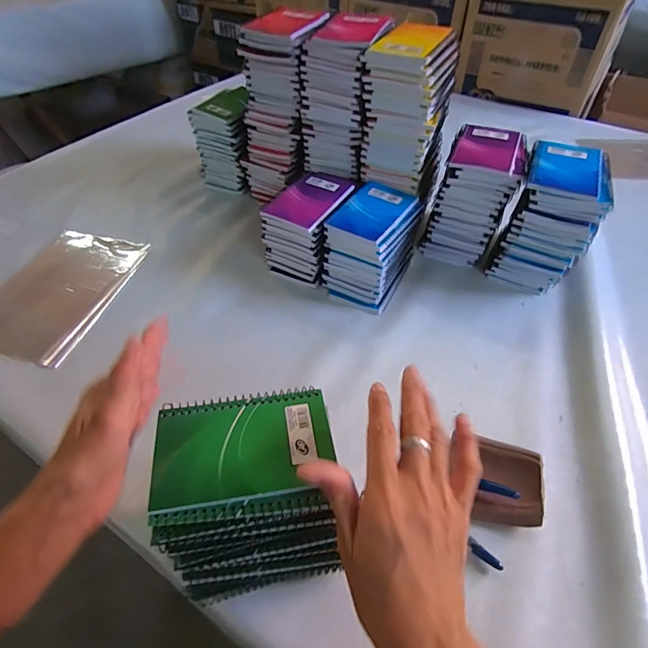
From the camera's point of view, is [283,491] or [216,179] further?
[216,179]

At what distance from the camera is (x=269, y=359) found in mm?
541

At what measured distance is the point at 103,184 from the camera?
842 millimetres

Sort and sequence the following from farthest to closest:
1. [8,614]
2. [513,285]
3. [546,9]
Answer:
[546,9] > [513,285] > [8,614]

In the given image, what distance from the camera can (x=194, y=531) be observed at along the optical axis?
0.924 feet

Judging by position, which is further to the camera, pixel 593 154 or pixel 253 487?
pixel 593 154

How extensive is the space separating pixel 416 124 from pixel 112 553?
1.17 meters

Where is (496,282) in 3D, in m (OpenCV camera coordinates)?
(0.272, -0.066, 0.659)

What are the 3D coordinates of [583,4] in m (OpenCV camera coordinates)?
(0.587, -0.725, 0.947)

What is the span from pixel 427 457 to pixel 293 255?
43.1 centimetres

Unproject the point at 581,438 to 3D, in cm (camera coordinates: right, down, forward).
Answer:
(28.7, 12.8, 46.7)

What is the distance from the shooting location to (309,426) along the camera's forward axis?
320mm

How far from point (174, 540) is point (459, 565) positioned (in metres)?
0.18

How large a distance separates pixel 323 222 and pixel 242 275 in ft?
0.56

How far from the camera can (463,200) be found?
0.61m

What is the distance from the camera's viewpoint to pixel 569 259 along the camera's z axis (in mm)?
577

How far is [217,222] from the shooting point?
0.75 metres

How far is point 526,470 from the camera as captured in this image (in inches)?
16.46

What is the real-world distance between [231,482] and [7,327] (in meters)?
0.47

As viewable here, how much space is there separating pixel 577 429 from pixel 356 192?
0.43m

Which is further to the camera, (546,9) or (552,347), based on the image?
(546,9)

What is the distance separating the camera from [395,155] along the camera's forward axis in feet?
2.01

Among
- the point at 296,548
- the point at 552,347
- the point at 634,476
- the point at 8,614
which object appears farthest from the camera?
the point at 552,347
